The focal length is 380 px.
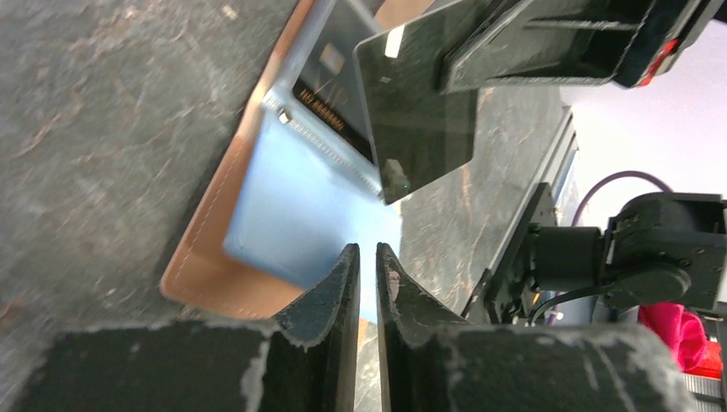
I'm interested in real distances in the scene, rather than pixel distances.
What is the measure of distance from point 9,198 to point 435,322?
108 mm

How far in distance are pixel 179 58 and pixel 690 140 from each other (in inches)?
25.19

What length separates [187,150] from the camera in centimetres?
13.0

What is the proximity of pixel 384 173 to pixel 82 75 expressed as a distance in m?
0.105

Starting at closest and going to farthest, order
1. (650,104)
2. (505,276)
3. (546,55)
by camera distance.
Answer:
(546,55) → (505,276) → (650,104)

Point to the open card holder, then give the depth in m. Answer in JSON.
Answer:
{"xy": [201, 274], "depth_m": 0.128}

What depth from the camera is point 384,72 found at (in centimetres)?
13.1

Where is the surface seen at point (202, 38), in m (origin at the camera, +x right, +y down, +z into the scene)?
(-0.057, -0.060, 0.135)

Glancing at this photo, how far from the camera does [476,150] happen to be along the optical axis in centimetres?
30.3

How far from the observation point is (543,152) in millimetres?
447

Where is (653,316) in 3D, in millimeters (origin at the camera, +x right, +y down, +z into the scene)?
(458, 173, 581)

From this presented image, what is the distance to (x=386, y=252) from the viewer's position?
0.431 ft

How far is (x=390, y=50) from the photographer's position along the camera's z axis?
12.8 cm

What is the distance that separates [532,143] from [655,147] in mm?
267

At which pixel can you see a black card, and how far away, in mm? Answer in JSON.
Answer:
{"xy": [419, 109], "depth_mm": 150}

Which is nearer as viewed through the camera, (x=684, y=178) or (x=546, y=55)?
(x=546, y=55)

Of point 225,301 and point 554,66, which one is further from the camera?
point 554,66

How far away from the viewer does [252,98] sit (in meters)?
0.147

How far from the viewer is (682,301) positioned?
278 mm
